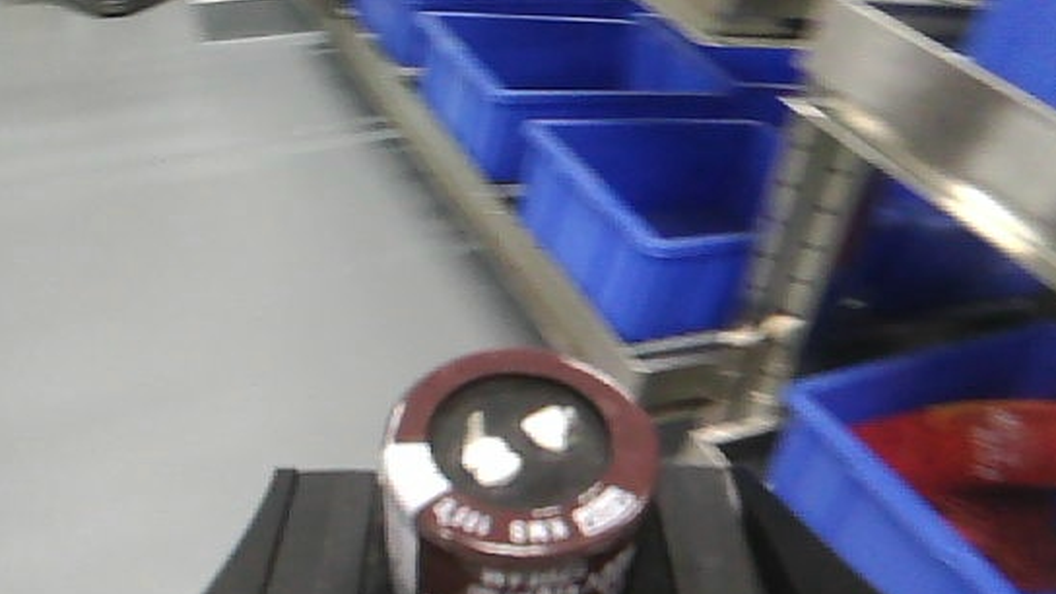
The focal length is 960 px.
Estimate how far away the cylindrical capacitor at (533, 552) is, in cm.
11.0
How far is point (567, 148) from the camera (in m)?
1.526
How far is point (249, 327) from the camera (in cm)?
172.3
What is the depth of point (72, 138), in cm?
216.6
